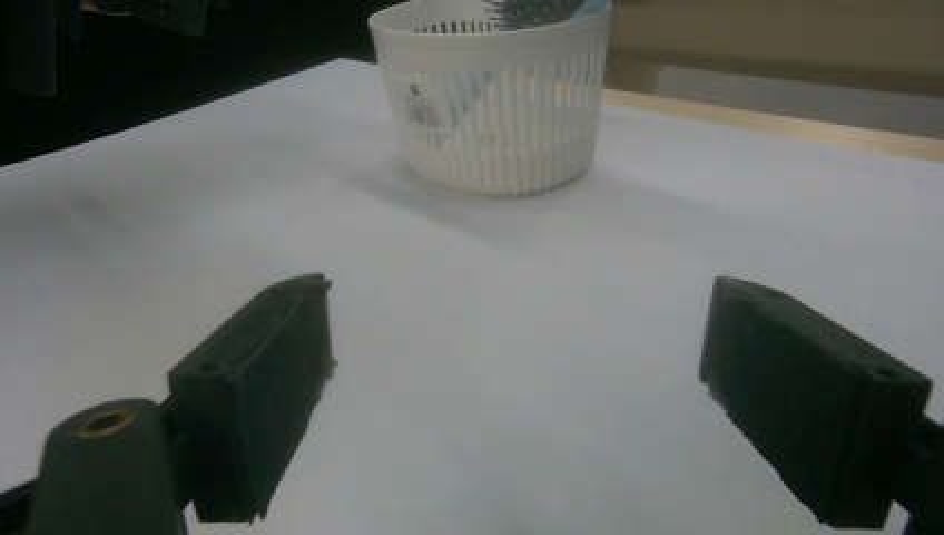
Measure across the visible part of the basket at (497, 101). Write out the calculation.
Actual size: about 13.7 cm
Edges: (388, 98), (600, 98)
Size in the image = 600 - 388 = 212 px
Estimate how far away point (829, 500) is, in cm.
6.9
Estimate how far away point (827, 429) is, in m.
0.07
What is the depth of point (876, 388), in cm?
6.2
